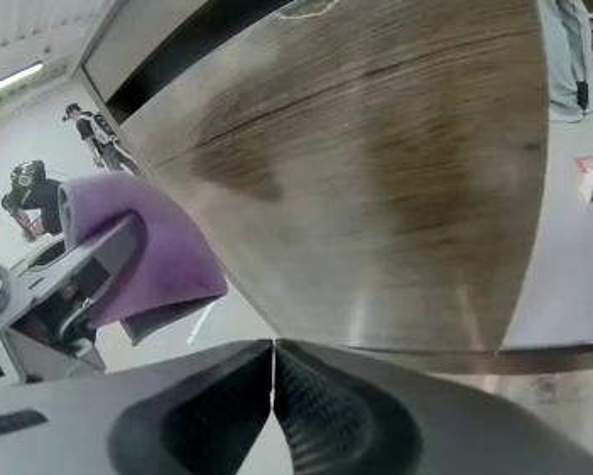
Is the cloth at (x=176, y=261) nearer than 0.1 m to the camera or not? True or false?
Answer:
false
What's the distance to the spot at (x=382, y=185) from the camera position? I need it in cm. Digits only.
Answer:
18.7
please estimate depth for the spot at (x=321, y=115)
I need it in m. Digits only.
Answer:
0.163
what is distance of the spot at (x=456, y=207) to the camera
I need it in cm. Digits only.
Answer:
17.9
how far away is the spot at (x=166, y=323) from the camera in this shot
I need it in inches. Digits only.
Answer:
8.6
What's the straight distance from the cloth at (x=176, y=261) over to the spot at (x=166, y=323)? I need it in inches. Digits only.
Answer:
2.4
